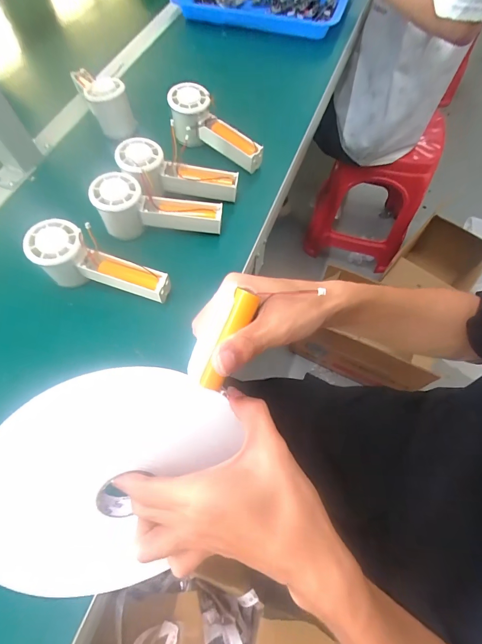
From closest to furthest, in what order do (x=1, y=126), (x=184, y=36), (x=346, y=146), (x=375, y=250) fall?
(x=1, y=126), (x=184, y=36), (x=346, y=146), (x=375, y=250)

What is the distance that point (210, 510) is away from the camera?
183mm

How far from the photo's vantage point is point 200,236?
0.408 metres

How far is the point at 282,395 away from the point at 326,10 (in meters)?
0.702

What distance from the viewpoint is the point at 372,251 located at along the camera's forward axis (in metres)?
1.167

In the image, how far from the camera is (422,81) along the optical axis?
2.163 feet

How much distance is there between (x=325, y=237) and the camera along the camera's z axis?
1.179 m

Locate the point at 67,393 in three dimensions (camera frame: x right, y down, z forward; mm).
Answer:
(-108, 44, 196)

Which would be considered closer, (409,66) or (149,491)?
(149,491)

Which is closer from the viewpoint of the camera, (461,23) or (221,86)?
(461,23)

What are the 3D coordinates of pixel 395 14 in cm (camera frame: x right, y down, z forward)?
(29.3, -58.2, 59.4)

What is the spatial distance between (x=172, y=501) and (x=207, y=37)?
792mm

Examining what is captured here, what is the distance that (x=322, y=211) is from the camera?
3.523 ft

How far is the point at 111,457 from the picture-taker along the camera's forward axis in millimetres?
215

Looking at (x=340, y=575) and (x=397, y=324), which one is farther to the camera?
(x=397, y=324)

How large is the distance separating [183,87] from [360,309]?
39.8 cm

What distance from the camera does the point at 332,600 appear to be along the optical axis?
17.8 centimetres

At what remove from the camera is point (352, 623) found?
17.7 cm

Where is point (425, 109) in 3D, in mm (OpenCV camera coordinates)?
(426, -490, 727)

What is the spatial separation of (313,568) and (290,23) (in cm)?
77.9

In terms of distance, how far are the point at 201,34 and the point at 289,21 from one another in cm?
17.0

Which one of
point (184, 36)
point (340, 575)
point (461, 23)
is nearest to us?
point (340, 575)

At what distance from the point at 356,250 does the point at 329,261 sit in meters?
0.126
